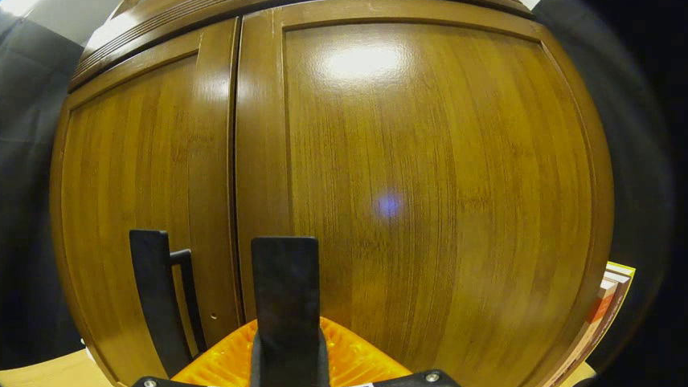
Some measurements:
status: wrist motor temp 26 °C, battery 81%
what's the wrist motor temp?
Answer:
The wrist motor is at 26 °C.
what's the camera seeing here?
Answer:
A close, fisheye view of the front of a wooden cabinet with its doors shut, with an orange gripper at the bottom edge.
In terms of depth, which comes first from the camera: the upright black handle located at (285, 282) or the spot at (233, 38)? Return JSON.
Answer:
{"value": "upright black handle located at (285, 282)"}
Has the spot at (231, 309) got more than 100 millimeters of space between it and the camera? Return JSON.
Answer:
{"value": true}
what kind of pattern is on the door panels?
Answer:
They have a streaky vertical wood grain.
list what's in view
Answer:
A brown cabinet, black upright bars in front of it, an orange gripper, dark fabric, and a few flat items on the right that look like books.
